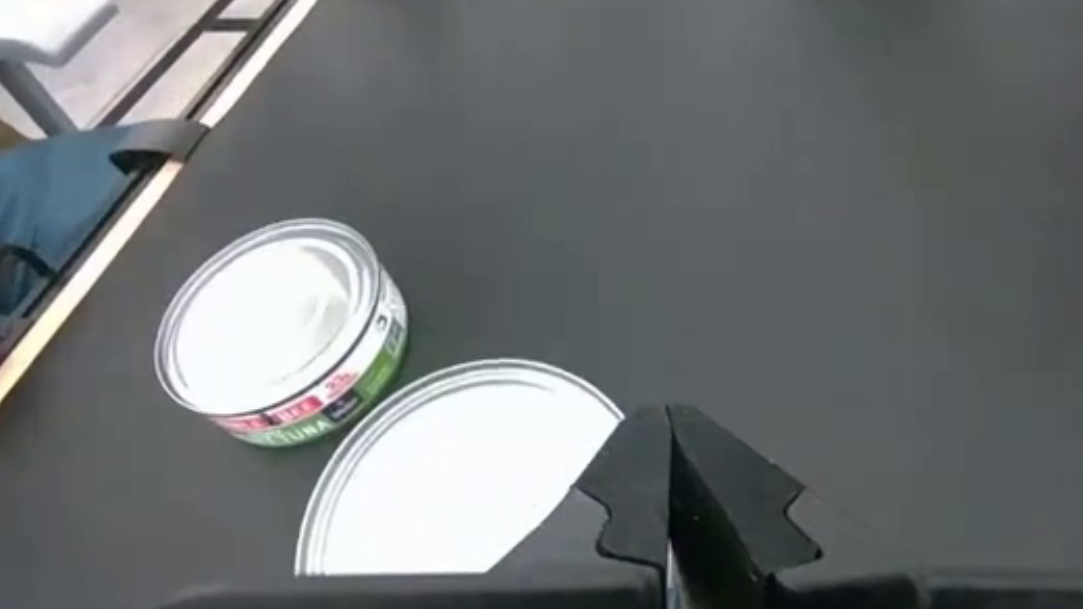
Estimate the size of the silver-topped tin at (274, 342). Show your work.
Real span ≈ 8.1 cm
Edges: (183, 404), (383, 270)
Span in the image = sqrt((383 - 183)^2 + (404 - 270)^2) = 241 px
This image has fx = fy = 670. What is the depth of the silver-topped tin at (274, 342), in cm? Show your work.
Distance from the camera = focal length * real span / span in the image = 670 * 8.1 / 241 = 22.5 cm
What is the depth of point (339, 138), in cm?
34.9
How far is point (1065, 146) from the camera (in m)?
0.267
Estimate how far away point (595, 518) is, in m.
0.067
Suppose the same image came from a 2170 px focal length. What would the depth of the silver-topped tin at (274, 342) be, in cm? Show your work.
Distance from the camera = focal length * real span / span in the image = 2170 * 8.1 / 241 = 72.9 cm
